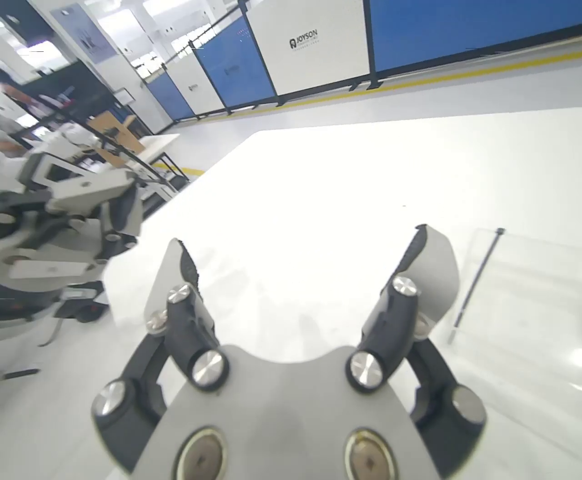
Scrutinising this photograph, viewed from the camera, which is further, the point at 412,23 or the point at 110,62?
the point at 110,62

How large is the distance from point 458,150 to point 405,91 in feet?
6.590

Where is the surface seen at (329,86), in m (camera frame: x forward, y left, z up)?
(2.400, -0.419, 1.674)

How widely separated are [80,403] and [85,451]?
25.8 centimetres

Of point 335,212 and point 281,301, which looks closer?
point 281,301

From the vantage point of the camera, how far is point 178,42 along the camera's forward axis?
3.885 meters

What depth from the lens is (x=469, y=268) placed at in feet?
0.637

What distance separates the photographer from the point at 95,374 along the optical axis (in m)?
1.134

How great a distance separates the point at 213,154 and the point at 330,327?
9.288 feet

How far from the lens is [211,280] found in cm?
30.7

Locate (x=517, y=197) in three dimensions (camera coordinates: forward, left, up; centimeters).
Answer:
(21.9, -23.7, 3.3)

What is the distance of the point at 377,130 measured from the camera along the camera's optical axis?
40.5cm

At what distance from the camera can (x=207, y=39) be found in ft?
9.282

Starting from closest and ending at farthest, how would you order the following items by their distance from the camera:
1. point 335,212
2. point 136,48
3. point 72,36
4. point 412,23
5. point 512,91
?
point 335,212, point 512,91, point 412,23, point 72,36, point 136,48

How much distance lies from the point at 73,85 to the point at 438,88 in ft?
14.736

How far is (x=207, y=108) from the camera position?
3896 mm

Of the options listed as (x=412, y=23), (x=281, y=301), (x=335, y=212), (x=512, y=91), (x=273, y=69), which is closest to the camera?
(x=281, y=301)

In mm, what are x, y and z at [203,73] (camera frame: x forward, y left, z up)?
(3305, 1484, 2534)

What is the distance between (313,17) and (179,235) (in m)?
2.621

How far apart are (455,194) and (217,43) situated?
3.796 m

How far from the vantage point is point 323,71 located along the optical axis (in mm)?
2303

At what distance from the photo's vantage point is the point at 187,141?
342.8cm
